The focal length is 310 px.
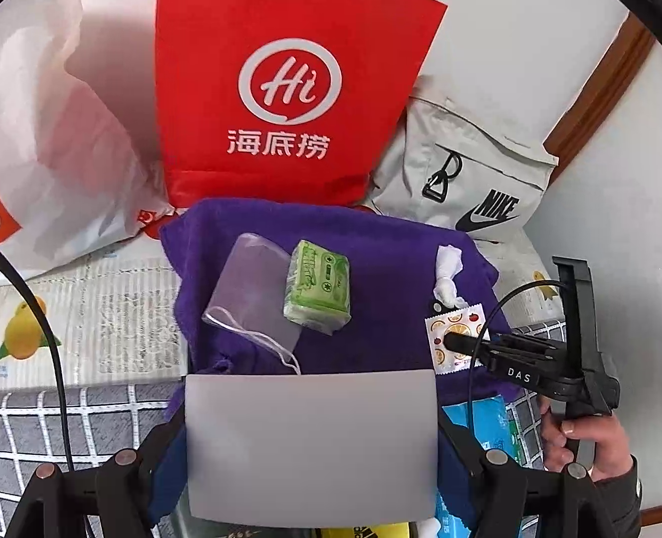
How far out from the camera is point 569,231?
0.565m

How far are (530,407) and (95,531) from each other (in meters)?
0.480

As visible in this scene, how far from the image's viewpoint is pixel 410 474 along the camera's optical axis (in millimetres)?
80

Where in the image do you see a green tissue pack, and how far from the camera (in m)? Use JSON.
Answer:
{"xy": [316, 286], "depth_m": 0.258}

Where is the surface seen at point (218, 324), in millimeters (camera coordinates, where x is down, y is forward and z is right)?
(41, 222, -86)

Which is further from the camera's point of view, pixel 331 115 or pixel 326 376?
pixel 331 115

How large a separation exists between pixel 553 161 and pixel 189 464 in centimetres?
58.3

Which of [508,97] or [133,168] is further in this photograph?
[508,97]

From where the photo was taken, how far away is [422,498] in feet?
0.250

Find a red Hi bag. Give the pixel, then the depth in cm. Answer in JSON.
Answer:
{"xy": [284, 84], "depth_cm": 22.6}

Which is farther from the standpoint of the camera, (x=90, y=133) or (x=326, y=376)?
(x=90, y=133)

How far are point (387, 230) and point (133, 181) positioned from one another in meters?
0.278

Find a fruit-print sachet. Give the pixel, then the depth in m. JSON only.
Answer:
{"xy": [450, 328], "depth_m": 0.316}

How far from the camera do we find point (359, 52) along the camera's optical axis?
21.1 cm

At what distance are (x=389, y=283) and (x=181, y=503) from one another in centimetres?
28.2

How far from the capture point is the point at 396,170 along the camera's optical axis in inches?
13.91

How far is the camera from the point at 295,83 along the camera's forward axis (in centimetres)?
22.6

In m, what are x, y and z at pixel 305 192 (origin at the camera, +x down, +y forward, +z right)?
(-0.085, 0.335, -0.027)

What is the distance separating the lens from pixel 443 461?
0.078 meters

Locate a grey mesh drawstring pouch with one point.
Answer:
[251, 291]

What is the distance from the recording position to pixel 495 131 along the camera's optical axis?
0.334 meters

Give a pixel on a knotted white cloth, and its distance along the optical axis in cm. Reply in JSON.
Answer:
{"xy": [449, 275], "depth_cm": 35.0}

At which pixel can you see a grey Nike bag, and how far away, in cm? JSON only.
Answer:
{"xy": [472, 180], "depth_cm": 34.7}
